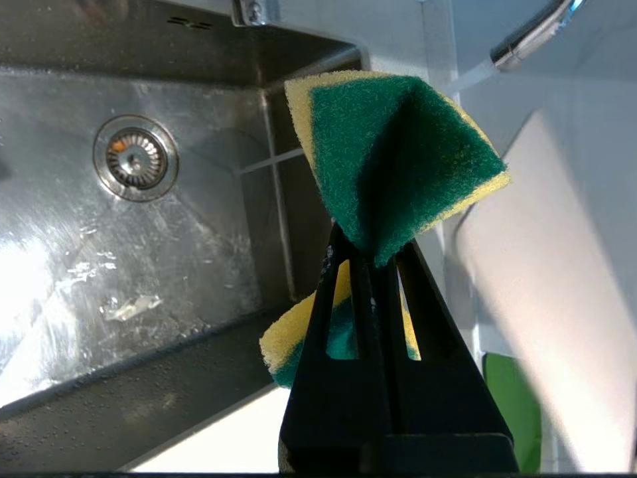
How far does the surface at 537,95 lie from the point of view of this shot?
557 millimeters
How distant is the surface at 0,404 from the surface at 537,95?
729 millimeters
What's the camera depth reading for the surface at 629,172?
504 millimeters
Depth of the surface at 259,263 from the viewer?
685 millimeters
